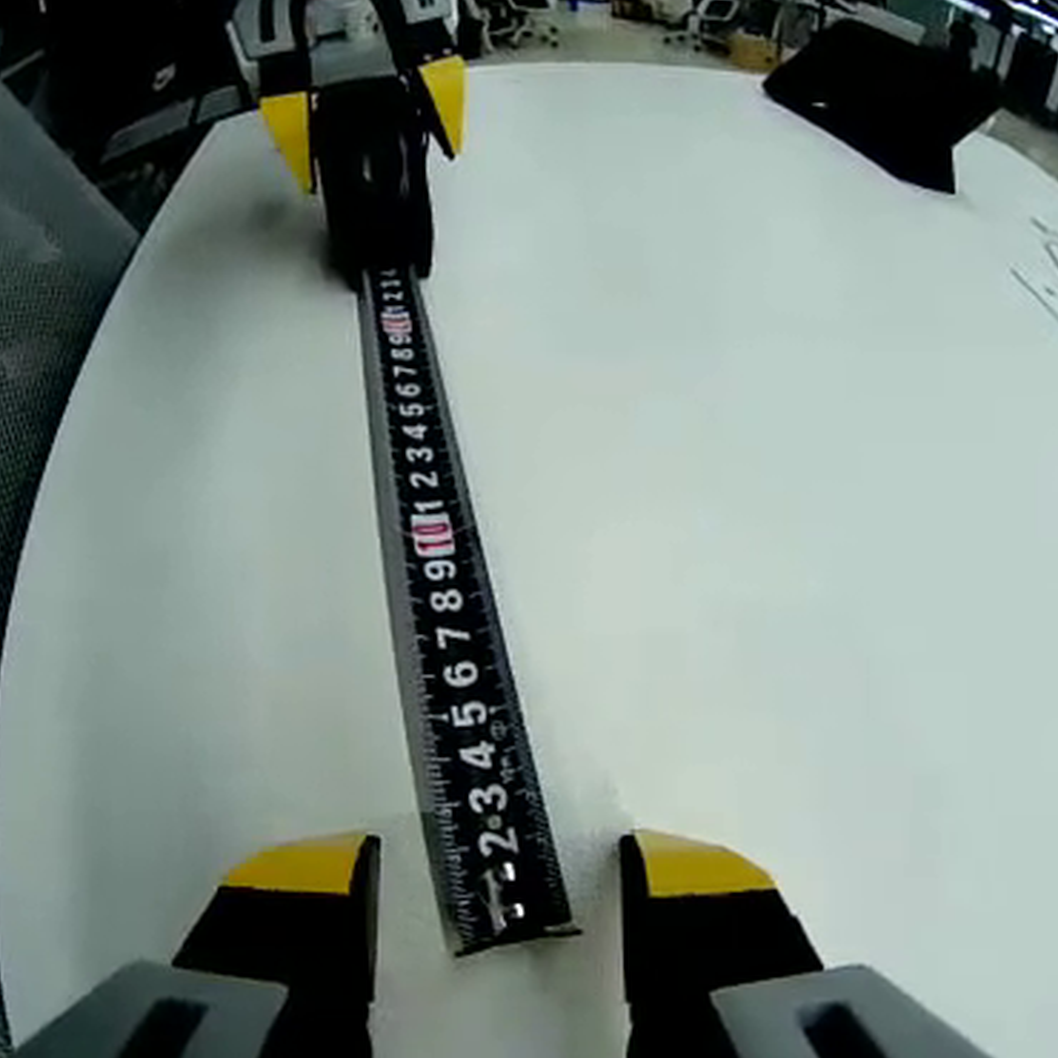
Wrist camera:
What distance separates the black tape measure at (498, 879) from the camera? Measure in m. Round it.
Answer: 0.11 meters.
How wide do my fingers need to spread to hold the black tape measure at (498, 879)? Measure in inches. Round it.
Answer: 1 inch.
